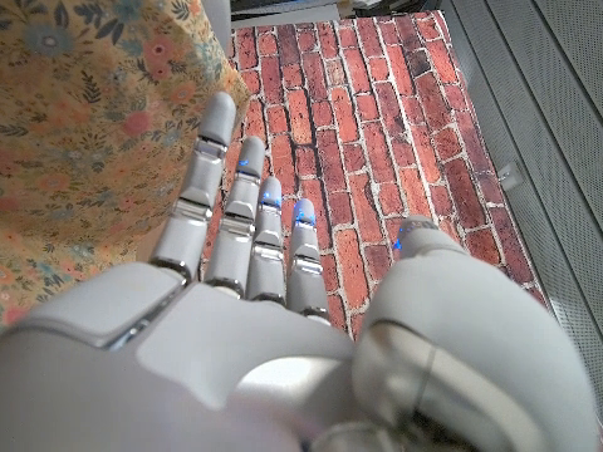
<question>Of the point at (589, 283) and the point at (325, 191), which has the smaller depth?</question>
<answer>point at (325, 191)</answer>
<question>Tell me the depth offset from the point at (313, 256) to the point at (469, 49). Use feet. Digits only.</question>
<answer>5.6</answer>
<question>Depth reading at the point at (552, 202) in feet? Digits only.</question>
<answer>4.6</answer>
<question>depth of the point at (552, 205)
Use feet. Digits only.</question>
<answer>4.6</answer>
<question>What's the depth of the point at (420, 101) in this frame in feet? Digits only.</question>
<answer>2.9</answer>
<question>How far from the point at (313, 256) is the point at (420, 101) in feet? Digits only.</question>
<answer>3.0</answer>
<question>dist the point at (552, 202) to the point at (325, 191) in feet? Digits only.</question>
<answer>4.4</answer>
